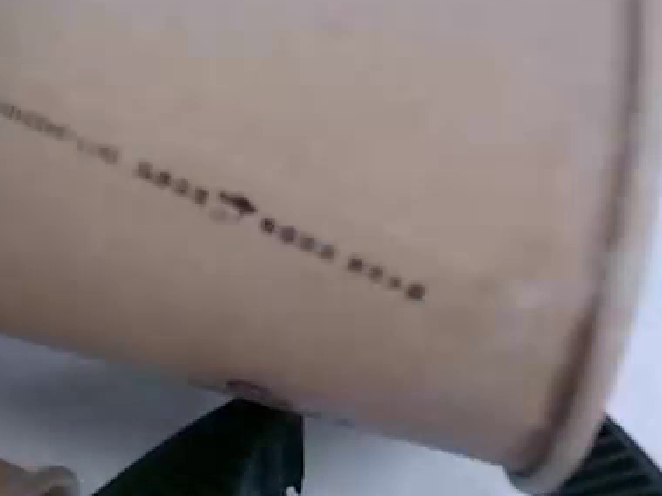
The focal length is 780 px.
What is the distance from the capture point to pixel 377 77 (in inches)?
3.06

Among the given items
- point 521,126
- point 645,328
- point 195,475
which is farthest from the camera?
point 645,328

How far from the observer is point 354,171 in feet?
0.25

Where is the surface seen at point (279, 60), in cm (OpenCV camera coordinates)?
(-0.5, -1.9, 8.0)

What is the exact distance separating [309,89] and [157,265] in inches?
0.96

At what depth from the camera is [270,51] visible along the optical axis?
80mm

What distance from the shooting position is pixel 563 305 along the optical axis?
0.08 m

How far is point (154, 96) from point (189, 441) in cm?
5.3

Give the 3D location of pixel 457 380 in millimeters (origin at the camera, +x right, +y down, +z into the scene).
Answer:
(13, 14, 81)

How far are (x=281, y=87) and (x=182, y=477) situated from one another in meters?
0.06

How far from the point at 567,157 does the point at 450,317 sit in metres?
0.02

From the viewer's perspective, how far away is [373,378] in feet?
0.28

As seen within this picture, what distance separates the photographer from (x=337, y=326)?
0.08 m

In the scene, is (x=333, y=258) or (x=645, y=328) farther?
(x=645, y=328)

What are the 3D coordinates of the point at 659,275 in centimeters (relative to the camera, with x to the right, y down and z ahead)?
(6.1, 0.5, 14.6)

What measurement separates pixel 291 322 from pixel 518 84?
0.108 ft

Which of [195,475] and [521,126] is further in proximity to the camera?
[195,475]

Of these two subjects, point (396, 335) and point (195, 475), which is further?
point (195, 475)

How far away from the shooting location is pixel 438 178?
7.6 centimetres

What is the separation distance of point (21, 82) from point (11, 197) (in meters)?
0.01

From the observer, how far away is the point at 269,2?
0.08 meters

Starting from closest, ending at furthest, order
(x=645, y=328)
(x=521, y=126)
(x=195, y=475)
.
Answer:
(x=521, y=126) → (x=195, y=475) → (x=645, y=328)

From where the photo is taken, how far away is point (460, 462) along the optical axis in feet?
0.49
